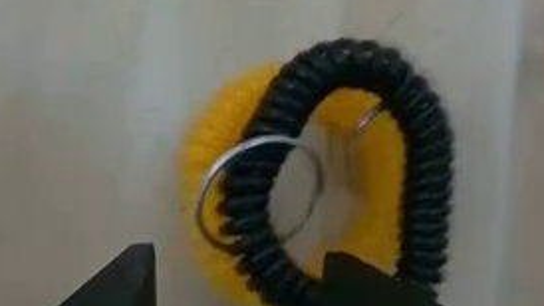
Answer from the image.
Distance to the spot at (529, 235) exceeds distance to the spot at (155, 50) by how much in inches?
around 1.3 in

I'd like to know the distance between the spot at (155, 50) and the spot at (195, 110). In inches, please.
around 0.6 in

Is the spot at (195, 110) less than 3 in out from the lens? Write 1 for yes and 0 for no.
0

Pick the farther one: the spot at (128, 136) or the spot at (471, 197).
the spot at (471, 197)

